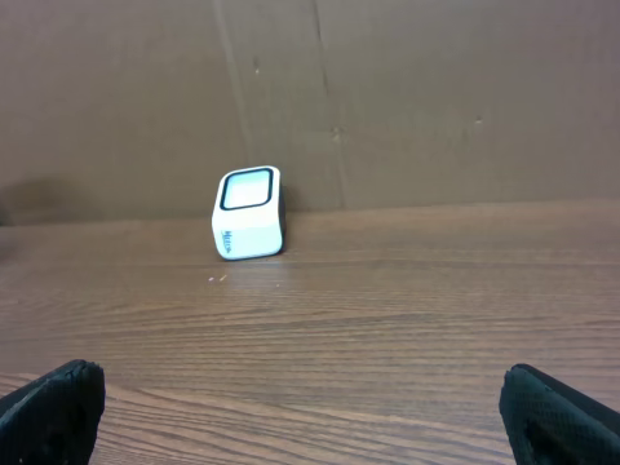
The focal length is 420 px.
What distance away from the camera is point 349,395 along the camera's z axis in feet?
1.063

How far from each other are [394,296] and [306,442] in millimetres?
182

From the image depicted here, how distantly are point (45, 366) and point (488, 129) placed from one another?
1.909ft

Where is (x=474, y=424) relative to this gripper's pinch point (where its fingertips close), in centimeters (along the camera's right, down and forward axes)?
(11.3, 9.5, 18.9)

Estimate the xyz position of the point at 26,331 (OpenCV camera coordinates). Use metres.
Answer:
(-0.337, 0.117, 0.489)

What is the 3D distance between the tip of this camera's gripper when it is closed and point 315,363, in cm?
27.9

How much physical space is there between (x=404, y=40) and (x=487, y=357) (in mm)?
389

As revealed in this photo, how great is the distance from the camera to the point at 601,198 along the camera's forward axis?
21.24 inches

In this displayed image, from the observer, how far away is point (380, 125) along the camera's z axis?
22.88 inches

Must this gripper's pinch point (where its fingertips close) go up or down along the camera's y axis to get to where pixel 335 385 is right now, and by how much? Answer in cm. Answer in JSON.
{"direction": "down", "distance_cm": 8.8}

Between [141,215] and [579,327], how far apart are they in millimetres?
709

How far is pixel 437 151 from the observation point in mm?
574

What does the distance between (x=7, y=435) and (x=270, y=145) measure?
0.602m

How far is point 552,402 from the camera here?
0.252ft

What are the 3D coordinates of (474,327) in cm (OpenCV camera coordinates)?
(14.4, 8.3, 36.9)

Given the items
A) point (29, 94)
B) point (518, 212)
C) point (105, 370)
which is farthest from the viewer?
point (29, 94)

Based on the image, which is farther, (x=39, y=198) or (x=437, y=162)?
(x=39, y=198)

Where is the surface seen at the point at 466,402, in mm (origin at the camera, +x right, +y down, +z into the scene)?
(112, 122, 301)

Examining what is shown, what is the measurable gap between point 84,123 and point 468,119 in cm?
63.7

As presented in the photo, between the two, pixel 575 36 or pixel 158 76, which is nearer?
pixel 575 36

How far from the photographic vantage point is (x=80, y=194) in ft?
2.667

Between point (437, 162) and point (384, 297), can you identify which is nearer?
point (384, 297)

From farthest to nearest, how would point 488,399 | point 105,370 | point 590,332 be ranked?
point 105,370 → point 590,332 → point 488,399

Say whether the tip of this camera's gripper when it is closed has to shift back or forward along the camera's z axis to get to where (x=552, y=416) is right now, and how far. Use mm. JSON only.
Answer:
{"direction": "back", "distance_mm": 18}

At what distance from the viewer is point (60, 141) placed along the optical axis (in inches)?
30.29

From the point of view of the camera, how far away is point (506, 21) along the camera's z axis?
484 millimetres

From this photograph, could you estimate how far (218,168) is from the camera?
0.690 m
